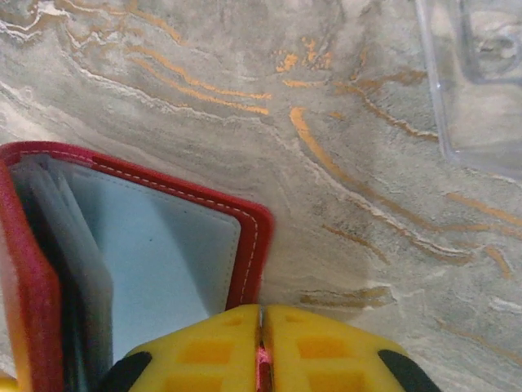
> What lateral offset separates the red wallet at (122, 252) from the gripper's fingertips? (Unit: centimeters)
4.4 cm to the left, more or less.
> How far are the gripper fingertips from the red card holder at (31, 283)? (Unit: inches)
It measures 2.3 in.
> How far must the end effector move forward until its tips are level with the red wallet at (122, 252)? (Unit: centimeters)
Around 1.2 cm forward.
